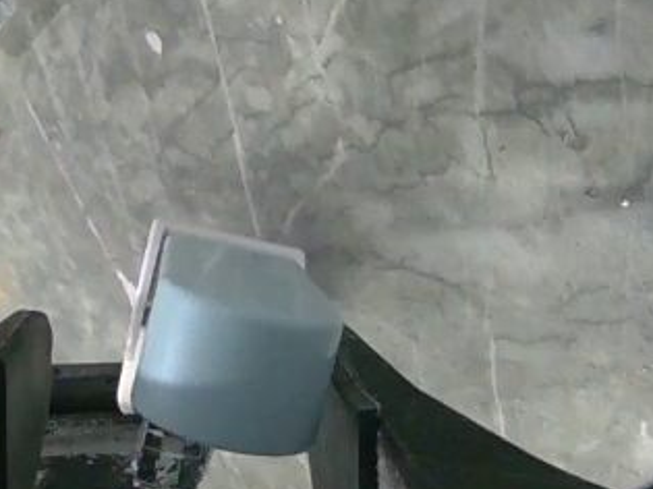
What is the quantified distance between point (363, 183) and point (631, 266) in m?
0.060

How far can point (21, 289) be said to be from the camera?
50.0 cm

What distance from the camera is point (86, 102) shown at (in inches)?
11.02

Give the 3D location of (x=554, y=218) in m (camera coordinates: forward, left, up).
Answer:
(0.156, -0.037, 0.004)

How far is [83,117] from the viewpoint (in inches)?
11.34

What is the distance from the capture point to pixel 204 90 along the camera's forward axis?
0.721 feet

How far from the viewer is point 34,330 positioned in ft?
0.427

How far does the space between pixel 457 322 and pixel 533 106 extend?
62 millimetres

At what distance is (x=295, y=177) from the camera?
0.687 feet

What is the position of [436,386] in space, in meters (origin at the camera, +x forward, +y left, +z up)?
(0.215, -0.025, -0.033)

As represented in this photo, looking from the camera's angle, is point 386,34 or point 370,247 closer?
point 386,34

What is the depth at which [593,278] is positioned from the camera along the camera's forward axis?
0.157 m

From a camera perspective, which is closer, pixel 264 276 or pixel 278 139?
pixel 264 276

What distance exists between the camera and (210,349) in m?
0.116

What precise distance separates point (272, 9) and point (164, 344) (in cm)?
8.9

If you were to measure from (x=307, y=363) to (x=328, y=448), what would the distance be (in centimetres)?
1.1

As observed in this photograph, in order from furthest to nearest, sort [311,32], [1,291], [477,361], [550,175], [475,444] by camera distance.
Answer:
[1,291] → [477,361] → [311,32] → [550,175] → [475,444]

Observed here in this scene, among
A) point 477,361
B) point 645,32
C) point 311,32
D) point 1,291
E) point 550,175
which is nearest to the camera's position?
point 645,32

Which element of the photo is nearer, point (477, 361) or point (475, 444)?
point (475, 444)

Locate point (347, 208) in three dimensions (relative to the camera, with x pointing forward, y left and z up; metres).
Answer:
(0.200, -0.004, 0.008)

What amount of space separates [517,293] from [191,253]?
0.070 m

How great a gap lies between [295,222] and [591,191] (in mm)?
90

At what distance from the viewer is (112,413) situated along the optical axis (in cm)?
19.4
